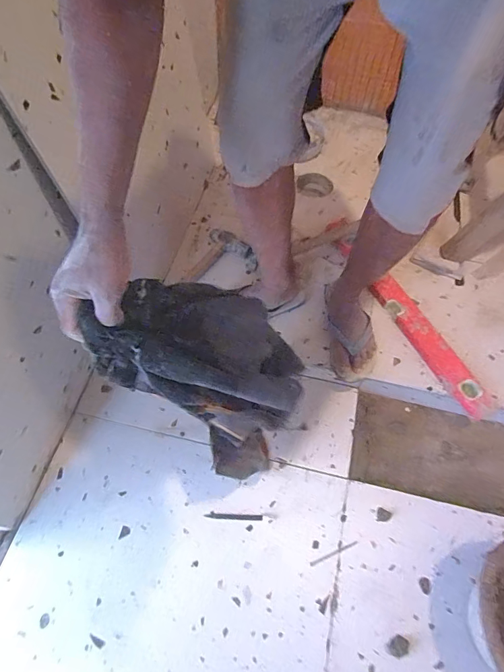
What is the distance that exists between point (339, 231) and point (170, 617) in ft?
2.966

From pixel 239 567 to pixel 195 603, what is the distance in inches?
3.62

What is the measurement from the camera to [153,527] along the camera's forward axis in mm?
760

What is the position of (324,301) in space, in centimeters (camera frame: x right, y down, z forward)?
(17.2, -8.1, 95.6)

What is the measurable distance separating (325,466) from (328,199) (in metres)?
0.784

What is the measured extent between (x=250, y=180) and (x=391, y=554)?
0.694m

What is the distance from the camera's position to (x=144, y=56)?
38.7 centimetres

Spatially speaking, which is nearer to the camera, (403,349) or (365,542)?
(365,542)

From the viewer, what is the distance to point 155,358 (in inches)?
17.18

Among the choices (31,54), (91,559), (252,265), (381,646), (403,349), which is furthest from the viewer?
(252,265)

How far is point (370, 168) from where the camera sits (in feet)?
3.985

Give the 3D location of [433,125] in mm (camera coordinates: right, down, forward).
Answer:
(209, -242, 464)

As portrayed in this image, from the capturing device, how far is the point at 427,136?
0.476m

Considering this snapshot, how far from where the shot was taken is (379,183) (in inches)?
23.66

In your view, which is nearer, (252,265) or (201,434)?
(201,434)

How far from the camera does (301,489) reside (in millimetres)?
799

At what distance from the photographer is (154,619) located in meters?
0.684

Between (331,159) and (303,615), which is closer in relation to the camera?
(303,615)

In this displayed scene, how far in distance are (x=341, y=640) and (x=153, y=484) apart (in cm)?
42.5

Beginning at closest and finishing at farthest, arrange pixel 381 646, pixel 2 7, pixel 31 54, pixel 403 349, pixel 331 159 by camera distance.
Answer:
pixel 2 7, pixel 31 54, pixel 381 646, pixel 403 349, pixel 331 159

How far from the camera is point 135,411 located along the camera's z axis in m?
0.872

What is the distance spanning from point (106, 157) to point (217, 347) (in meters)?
0.244

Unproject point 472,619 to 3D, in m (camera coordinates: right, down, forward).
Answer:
(0.368, 0.472, 0.672)
